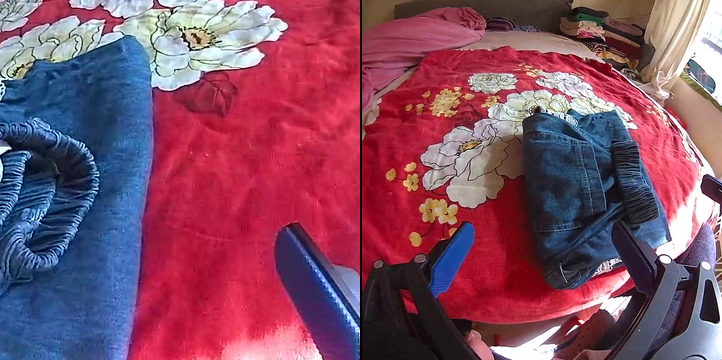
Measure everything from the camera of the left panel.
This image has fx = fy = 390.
Q1. For the spot at (40,56) and the spot at (85,284), whose distance to the camera is larger?
A1. spot at (40,56)

Q2. How much distance separates the camera from the spot at (170,31) (inches)? Round it. Leave out the unit.
A2. 13

Q3. what is distance between the spot at (89,260) and the spot at (40,56)
Report lengths in inches. Round it. Leave out the unit.
A3. 9

Q4. Do you think the spot at (130,211) or the spot at (277,302) is closer to the camera?
A4. spot at (277,302)

Q5. Please compute the straight-line distance between the spot at (170,31) and the spot at (85,284). Report lengths in inches. Round it. Leave out the unit.
A5. 9

Q6. Tell me how far into the scene the spot at (89,260) sits, measured from the camera. Report lengths in inches. Round it. Leave out the unit.
A6. 8

Q7. Is the spot at (132,318) more distant from the camera than 4.6 inches? Write 1 for yes and 0 for no.
A7. 1

